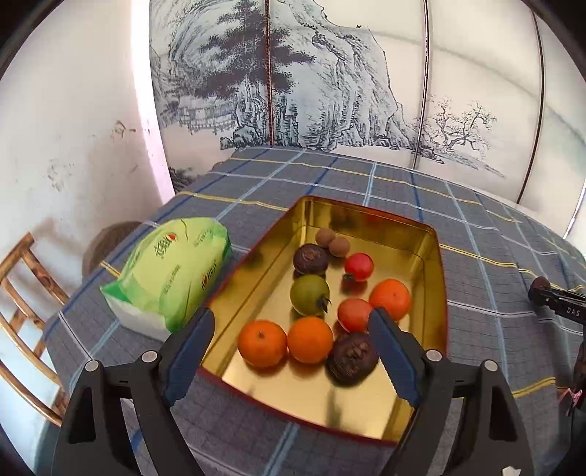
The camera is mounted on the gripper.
measured depth of the green packet at (172, 271) (cm) = 17.1
farther object (pixel (204, 66) | the green fruit at (310, 295)) = pixel (204, 66)
the gold tin at (438, 264) depth (cm) = 19.1
pixel (121, 128) depth estimate (cm) = 60.0
camera-to-pixel (126, 317) distance (cm) = 15.8
camera proximity pixel (237, 231) vs pixel (129, 107) = pixel (237, 231)
pixel (214, 376) distance from lens (cm) = 11.4
pixel (354, 322) observed depth (cm) = 17.0
